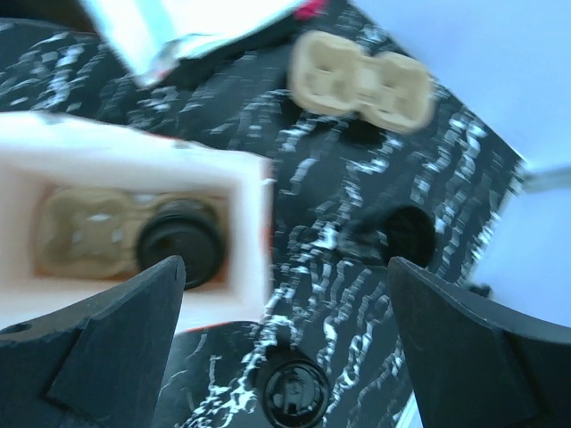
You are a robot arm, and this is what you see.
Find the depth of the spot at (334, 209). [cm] I'd say 54.0 cm.
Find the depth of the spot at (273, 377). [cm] I'd say 43.2 cm.
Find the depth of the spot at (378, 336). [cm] I'd say 54.5 cm.
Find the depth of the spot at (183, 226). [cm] I'd say 33.9 cm.
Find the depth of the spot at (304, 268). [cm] I'd say 51.9 cm.
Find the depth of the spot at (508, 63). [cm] I'd say 52.0 cm.
